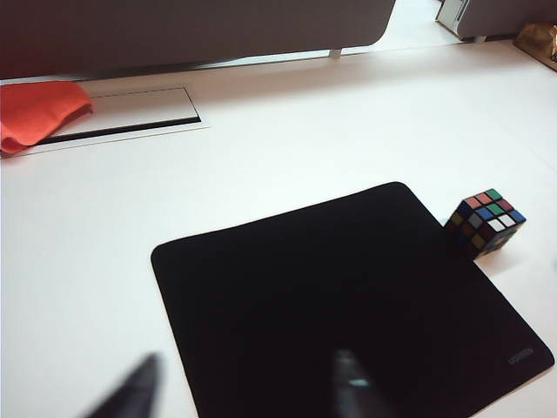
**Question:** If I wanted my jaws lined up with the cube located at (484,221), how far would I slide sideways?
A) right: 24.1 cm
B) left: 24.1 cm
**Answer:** A

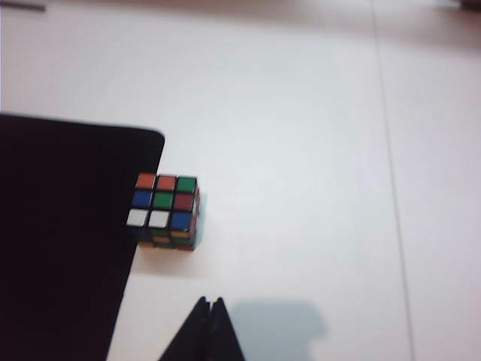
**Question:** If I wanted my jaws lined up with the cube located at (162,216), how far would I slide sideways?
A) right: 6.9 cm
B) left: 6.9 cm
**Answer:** B

